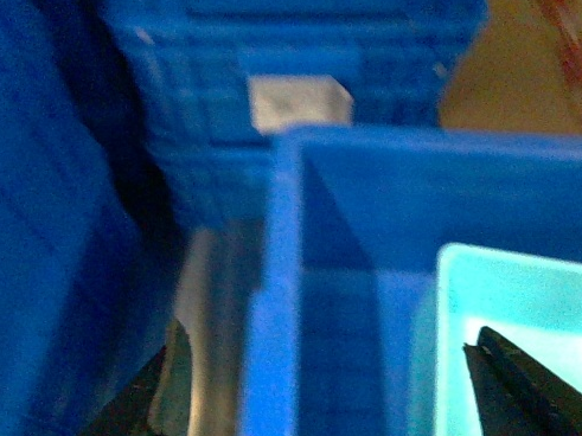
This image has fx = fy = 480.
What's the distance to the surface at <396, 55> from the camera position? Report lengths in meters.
0.421 m or so.

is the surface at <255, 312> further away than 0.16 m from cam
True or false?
true

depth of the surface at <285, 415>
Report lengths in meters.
Close to 0.213 m.

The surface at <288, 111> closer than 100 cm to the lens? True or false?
true

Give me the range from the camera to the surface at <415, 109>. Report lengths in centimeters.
About 47.8 cm from the camera.

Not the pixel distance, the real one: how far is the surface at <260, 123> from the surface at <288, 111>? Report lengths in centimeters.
Looks like 3.2 cm.

